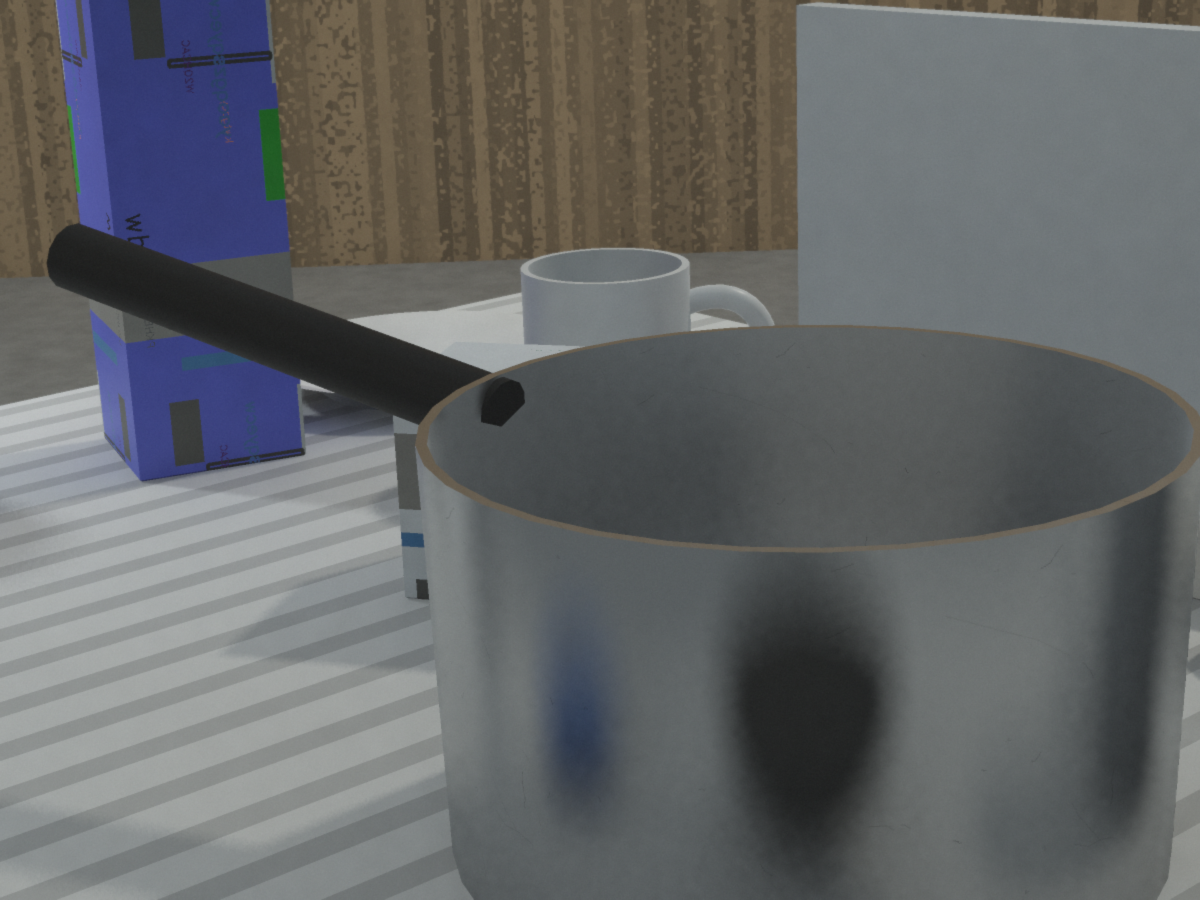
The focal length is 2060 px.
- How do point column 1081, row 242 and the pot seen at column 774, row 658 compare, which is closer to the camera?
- the pot seen at column 774, row 658
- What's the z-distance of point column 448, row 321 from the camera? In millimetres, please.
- 1077 millimetres
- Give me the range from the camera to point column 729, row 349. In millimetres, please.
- 624 millimetres
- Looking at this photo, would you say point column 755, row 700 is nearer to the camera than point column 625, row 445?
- yes
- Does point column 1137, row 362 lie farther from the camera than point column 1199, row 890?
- yes
